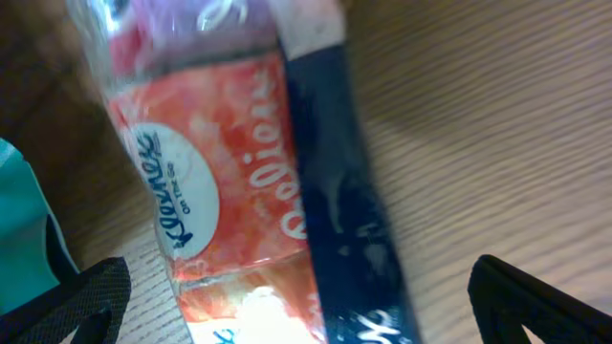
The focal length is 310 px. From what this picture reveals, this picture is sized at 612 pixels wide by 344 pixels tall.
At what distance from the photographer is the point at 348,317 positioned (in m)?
0.087

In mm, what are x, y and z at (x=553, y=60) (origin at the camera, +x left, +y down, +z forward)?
(-110, -49, 136)

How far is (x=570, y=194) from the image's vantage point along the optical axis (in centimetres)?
14.8

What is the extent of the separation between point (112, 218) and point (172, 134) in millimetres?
92

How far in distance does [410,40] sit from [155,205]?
118mm

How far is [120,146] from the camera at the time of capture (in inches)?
5.27

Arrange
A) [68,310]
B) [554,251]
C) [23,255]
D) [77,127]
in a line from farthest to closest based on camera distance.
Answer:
1. [554,251]
2. [77,127]
3. [23,255]
4. [68,310]

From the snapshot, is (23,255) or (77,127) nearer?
(23,255)

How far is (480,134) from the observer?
14.0 cm

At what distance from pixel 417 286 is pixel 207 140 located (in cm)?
13.0

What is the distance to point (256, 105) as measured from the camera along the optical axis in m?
0.074

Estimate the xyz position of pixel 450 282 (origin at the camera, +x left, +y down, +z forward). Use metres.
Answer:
(-0.074, 0.056, 0.154)

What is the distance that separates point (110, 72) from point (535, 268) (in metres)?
0.197

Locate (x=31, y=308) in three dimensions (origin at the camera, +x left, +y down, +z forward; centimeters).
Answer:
(5.7, 2.9, 6.5)

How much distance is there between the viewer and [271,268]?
0.082 meters

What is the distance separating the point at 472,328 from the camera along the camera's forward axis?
0.525ft

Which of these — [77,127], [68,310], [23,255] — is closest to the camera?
[68,310]

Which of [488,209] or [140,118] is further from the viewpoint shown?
[488,209]

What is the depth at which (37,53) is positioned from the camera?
0.125 metres

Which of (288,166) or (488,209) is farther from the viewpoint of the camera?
(488,209)

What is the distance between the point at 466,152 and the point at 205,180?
120 millimetres

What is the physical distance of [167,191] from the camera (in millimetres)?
75
